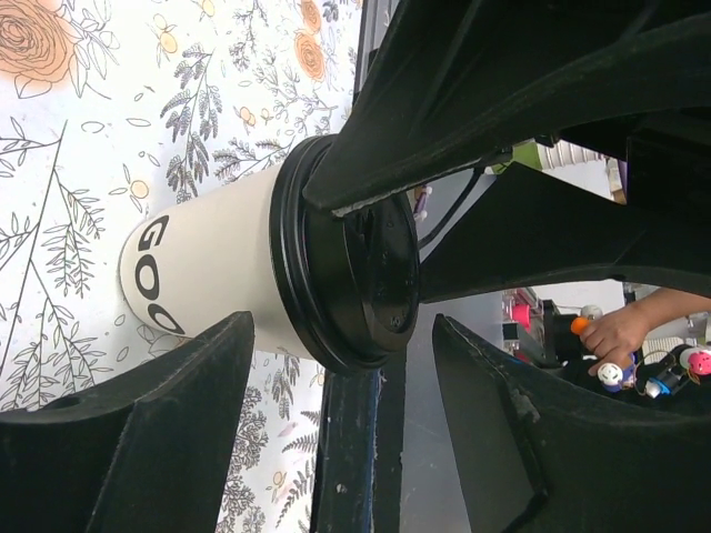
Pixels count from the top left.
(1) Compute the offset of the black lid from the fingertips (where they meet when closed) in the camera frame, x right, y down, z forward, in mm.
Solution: [1, -18, -20]
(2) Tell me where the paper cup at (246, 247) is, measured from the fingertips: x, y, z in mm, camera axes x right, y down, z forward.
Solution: [-31, -26, -8]
